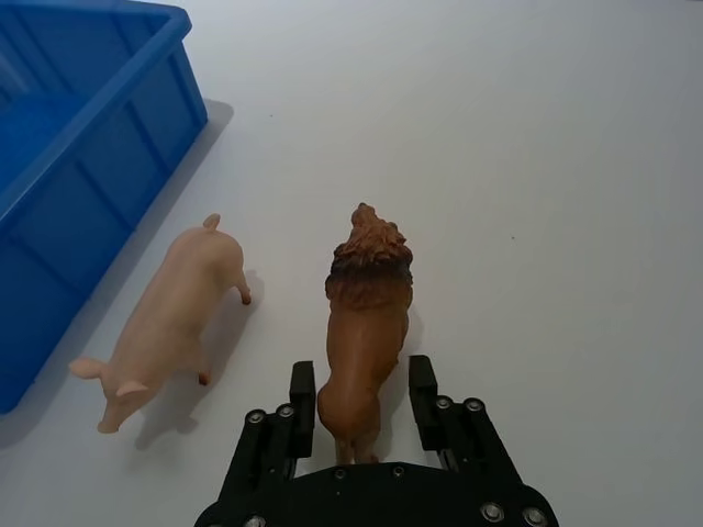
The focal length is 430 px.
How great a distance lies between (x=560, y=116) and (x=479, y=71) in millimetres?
73

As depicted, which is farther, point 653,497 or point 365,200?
point 365,200

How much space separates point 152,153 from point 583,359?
0.848 feet

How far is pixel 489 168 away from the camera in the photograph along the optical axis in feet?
0.887

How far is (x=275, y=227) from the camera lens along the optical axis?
253 millimetres

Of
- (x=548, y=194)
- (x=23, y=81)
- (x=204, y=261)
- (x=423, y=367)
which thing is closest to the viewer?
(x=423, y=367)

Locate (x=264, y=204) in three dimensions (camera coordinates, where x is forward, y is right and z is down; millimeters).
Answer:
(264, -52, -36)

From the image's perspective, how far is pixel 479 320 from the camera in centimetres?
21.2

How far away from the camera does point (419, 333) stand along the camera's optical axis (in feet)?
0.689

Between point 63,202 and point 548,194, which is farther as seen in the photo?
point 548,194

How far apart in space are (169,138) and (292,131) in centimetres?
8.1

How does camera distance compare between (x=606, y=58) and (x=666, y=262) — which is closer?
(x=666, y=262)

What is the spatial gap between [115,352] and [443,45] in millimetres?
327

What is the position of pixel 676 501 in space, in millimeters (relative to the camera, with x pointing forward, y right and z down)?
(165, 126, 91)

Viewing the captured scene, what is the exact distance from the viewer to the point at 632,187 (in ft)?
0.835

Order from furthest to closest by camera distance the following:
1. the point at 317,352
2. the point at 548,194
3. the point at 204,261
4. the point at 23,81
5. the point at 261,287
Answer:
the point at 23,81
the point at 548,194
the point at 261,287
the point at 317,352
the point at 204,261

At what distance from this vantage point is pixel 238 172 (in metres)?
0.281

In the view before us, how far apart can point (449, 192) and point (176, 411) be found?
18.9 centimetres

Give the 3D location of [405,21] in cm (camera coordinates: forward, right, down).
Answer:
(37.6, 5.0, -21.3)

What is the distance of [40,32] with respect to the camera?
28.8 cm

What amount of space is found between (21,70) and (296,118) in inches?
8.25

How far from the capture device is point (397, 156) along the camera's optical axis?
0.281 metres

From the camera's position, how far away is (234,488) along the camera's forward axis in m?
0.117
